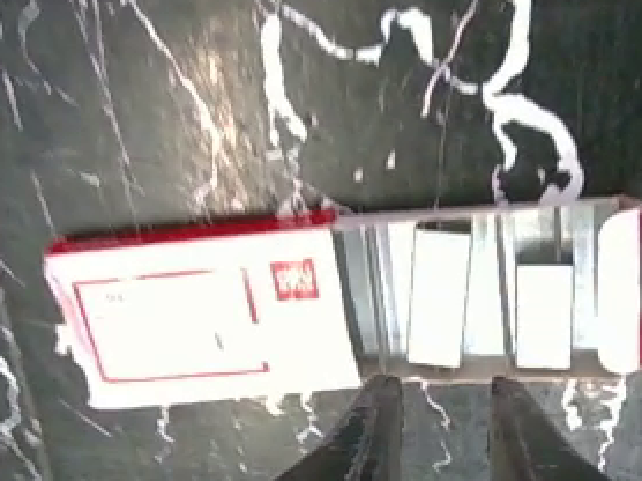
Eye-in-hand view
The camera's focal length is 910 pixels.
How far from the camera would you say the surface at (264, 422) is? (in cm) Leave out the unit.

23.0

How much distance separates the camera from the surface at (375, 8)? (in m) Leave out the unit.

0.190

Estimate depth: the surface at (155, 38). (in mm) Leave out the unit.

204

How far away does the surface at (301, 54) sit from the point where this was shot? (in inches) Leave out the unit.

7.8

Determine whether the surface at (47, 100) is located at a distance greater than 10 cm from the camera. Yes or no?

yes

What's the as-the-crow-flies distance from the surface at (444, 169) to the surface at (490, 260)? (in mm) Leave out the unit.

23

